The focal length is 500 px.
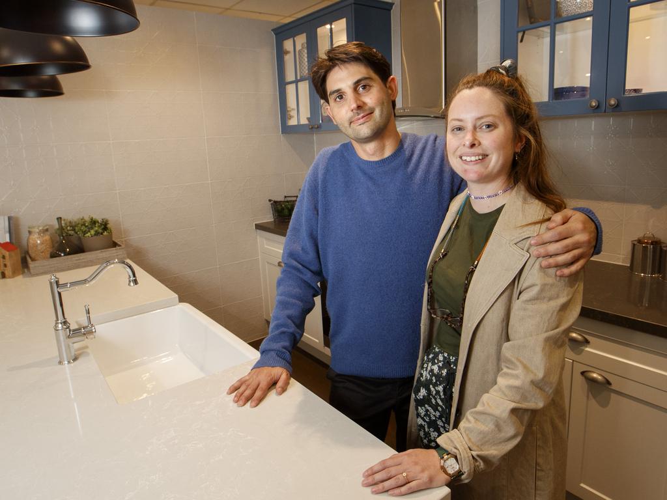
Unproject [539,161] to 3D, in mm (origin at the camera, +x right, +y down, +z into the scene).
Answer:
(418, -181, 1013)

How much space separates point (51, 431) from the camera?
1.13 m

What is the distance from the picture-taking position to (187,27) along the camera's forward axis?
311 cm

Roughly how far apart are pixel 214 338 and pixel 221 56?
227 centimetres

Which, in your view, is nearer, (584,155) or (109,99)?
(584,155)

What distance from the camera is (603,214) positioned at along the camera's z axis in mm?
2178

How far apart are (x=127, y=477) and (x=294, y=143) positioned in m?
3.03

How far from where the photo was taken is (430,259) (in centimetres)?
121

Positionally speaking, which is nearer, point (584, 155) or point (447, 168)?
point (447, 168)

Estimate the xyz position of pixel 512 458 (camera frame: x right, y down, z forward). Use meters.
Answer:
(0.38, 0.45, 1.07)

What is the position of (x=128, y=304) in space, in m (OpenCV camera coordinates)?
(-0.81, 0.21, 1.96)

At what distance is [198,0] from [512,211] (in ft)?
8.75

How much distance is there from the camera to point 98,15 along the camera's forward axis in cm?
91

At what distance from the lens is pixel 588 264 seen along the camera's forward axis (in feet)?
7.23

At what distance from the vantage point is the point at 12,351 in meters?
1.59

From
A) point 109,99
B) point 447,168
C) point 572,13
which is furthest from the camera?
point 109,99

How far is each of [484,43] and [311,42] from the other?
3.69 ft

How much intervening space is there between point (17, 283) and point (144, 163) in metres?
1.04

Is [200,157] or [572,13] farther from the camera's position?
[200,157]

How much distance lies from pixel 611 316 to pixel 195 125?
8.63ft

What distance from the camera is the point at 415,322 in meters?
1.37

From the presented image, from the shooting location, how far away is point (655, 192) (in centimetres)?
200

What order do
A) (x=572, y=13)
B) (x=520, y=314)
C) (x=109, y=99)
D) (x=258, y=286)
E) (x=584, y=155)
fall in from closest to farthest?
1. (x=520, y=314)
2. (x=572, y=13)
3. (x=584, y=155)
4. (x=109, y=99)
5. (x=258, y=286)
